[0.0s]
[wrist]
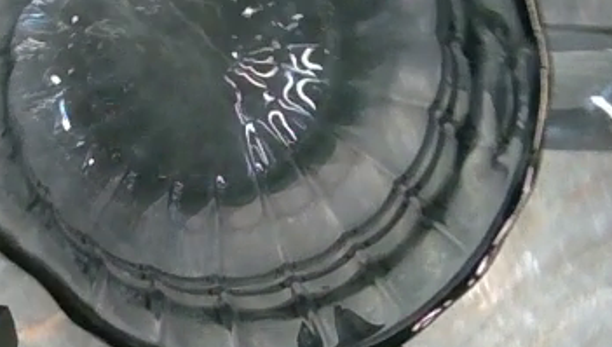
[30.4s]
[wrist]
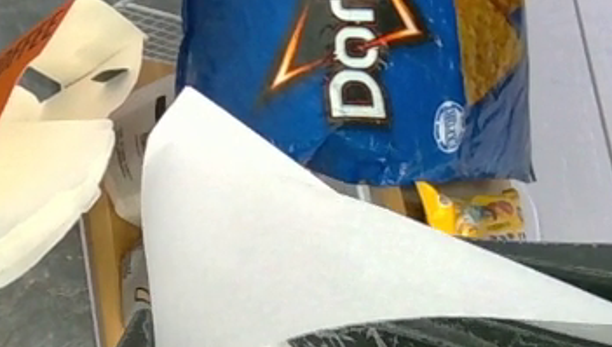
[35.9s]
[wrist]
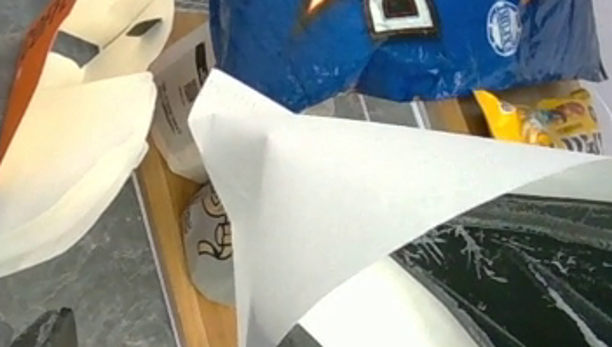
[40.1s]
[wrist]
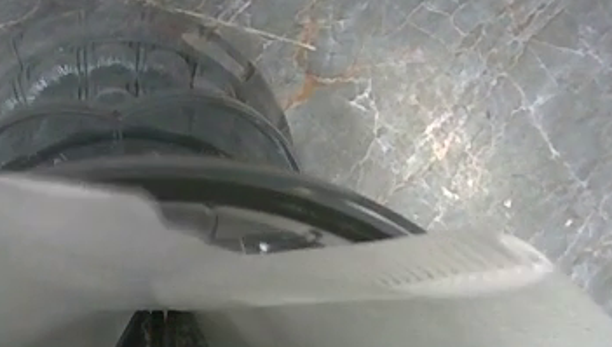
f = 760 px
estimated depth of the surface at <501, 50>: 267 mm
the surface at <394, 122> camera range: 265 mm
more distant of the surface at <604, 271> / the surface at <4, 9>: The surface at <604, 271>
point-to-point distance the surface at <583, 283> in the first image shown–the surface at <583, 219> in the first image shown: 19 mm
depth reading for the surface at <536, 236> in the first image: 221 mm
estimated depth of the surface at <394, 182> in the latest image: 271 mm
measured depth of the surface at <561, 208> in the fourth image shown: 292 mm
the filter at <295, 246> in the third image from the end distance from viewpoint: 129 mm
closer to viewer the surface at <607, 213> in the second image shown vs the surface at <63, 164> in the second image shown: The surface at <63, 164> in the second image shown
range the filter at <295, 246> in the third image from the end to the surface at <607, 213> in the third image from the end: 468 mm
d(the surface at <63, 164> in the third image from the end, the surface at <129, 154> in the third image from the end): 98 mm
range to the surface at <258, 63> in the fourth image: 247 mm
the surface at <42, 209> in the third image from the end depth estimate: 437 mm
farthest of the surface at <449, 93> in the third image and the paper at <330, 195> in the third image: The surface at <449, 93> in the third image
